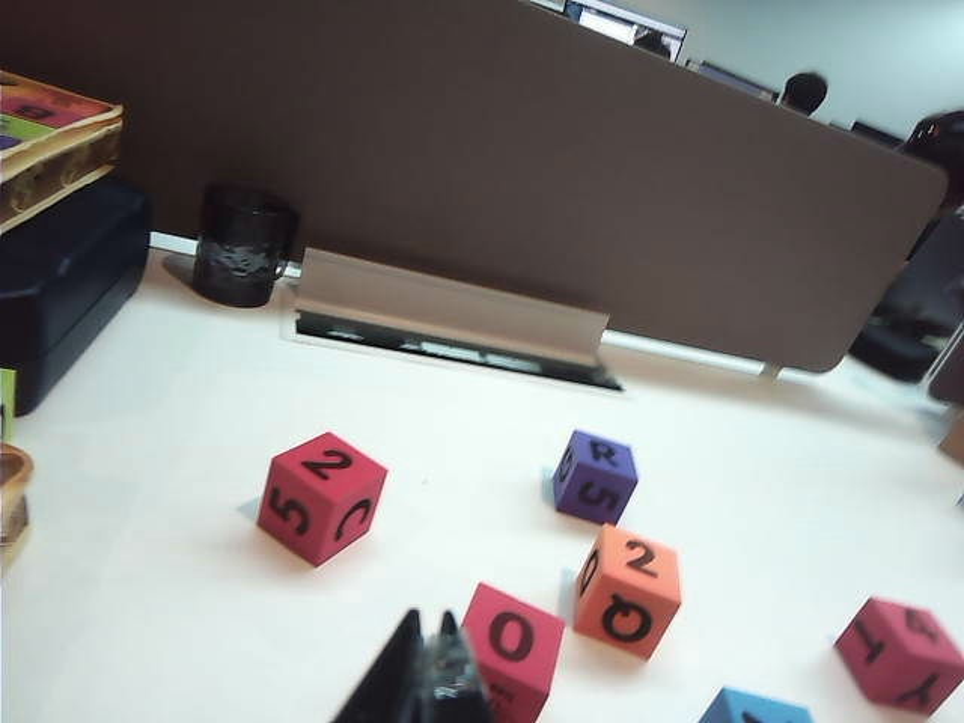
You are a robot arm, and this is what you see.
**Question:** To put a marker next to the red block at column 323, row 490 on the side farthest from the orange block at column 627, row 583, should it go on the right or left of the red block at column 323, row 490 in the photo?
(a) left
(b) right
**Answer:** a

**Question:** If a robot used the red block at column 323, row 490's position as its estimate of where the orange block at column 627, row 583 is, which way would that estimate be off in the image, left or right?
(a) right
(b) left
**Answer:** b

